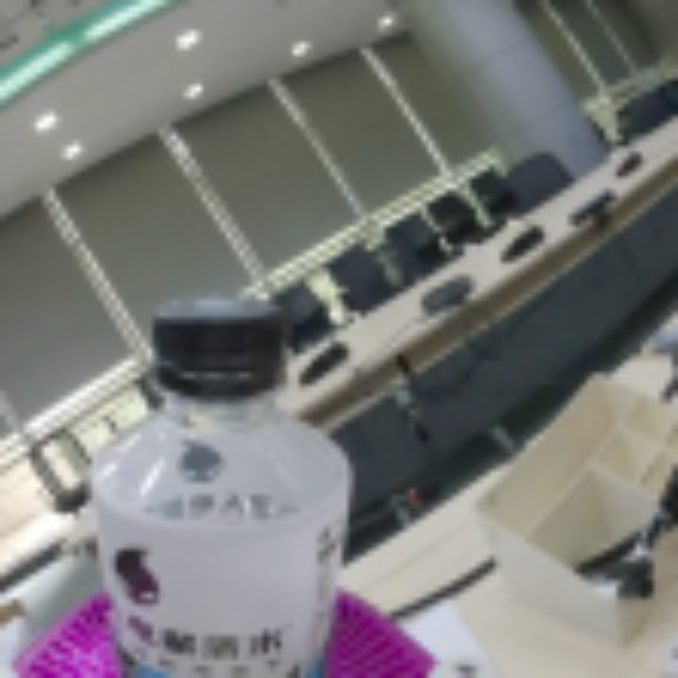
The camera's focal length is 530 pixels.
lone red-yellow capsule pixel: Not visible.
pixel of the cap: (210, 339)
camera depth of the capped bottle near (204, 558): 3 inches.
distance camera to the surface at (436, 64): 172 inches.
